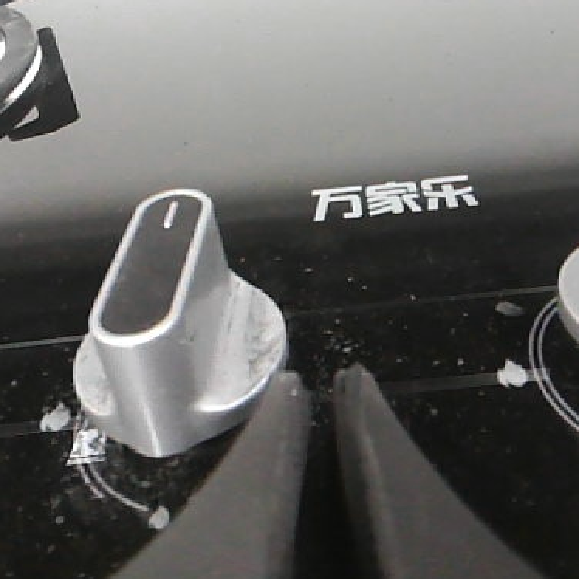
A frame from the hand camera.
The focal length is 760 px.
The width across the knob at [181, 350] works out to four centimetres.
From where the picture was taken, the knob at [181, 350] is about fourteen centimetres away.
